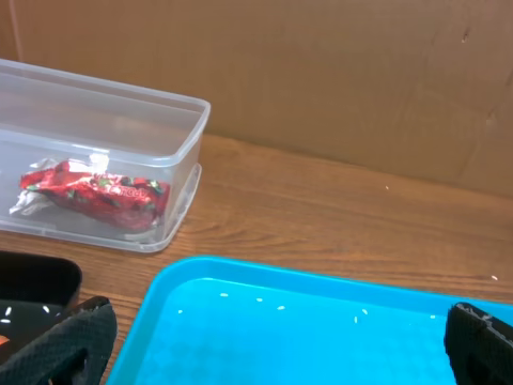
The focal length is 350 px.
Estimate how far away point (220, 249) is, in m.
0.365
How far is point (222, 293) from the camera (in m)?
0.310
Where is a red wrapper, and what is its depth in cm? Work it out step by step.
Location: (123, 201)
Opposite edges: (24, 176), (164, 210)
Size in pixels = √((164 - 24)² + (210 - 176)²) = 144 px
Physical size ≈ 12.1 cm
Depth = focal length × physical size / size in pixels = 350 × 12.1 / 144 = 29.4 cm
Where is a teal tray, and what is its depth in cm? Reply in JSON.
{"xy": [244, 322], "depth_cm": 29.0}
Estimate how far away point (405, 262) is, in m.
0.411
